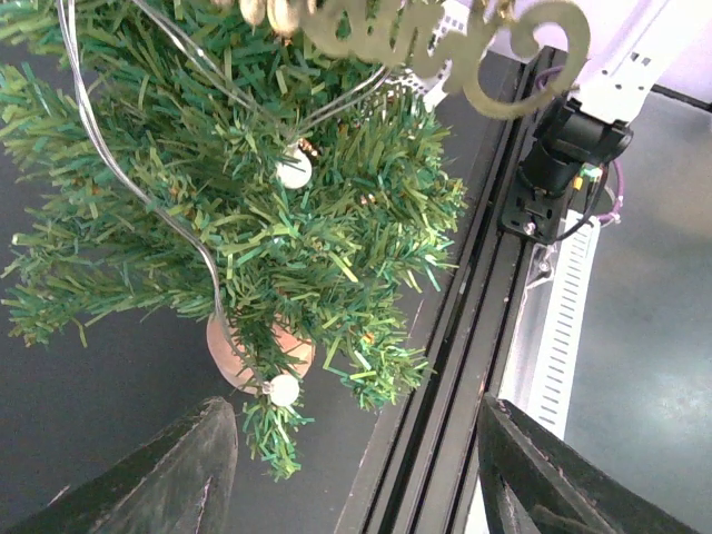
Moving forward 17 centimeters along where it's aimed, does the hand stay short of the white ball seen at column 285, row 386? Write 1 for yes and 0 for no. 0
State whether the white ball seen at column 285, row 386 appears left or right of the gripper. From the hand's current position, the white ball seen at column 285, row 386 is to the left.
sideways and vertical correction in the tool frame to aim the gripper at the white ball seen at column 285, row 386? The sideways and vertical offset from the gripper's axis to the white ball seen at column 285, row 386 is 3.8 centimeters left and 7.5 centimeters down.
